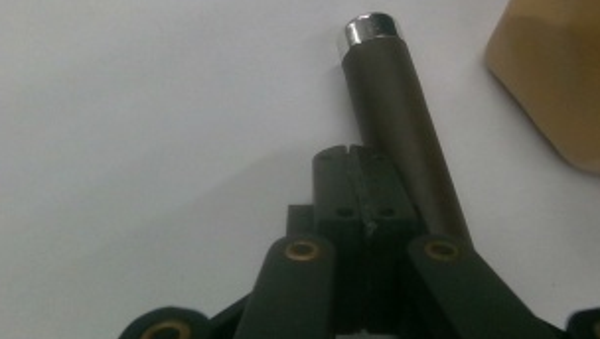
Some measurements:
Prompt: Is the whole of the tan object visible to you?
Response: No, it is cut off by the edge of the photo.

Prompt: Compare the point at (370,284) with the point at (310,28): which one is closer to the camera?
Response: the point at (370,284)

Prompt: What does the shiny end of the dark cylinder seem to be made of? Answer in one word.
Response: Metal

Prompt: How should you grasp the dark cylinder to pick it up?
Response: Grip it across its narrow width near the middle, so it stays balanced and doesn't roll away.

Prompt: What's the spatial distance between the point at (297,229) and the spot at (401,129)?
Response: approx. 1.2 in

